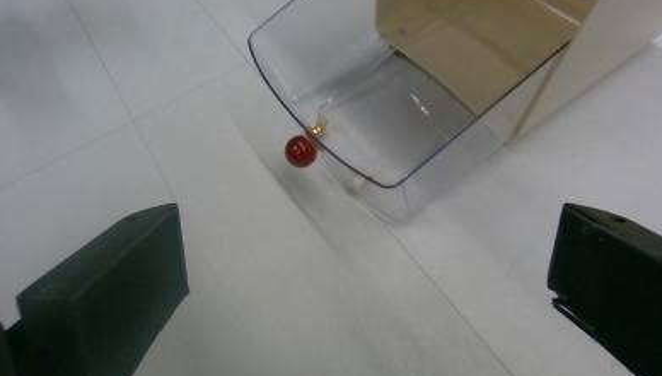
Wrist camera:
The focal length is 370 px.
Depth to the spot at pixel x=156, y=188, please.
22.9 centimeters
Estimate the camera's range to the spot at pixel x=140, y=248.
7.2 centimeters
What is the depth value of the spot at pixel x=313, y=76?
26.4 centimeters
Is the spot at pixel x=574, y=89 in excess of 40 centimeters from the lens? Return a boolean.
false
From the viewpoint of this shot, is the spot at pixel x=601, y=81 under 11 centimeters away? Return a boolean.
false
